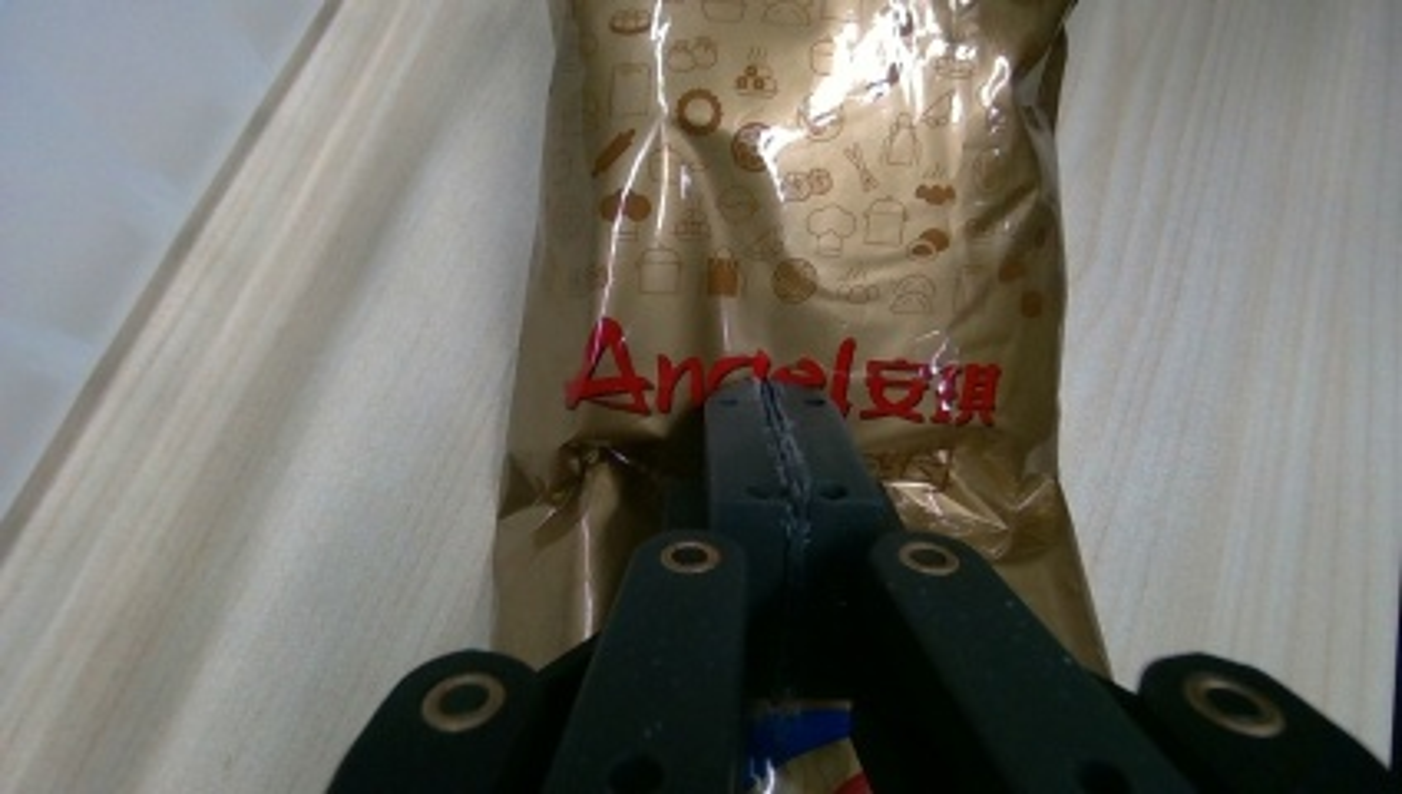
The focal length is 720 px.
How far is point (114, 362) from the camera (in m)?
0.111
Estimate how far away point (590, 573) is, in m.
0.084
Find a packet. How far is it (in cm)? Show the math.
Position in the image: (801, 233)
Edge pixels: (524, 335), (1059, 335)
Apparent size = 1059 - 524 = 535 px
True size ≈ 6.9 cm
Depth = focal length · true size / apparent size = 720 · 6.9 / 535 = 9.3 cm
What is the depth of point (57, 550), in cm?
10.4
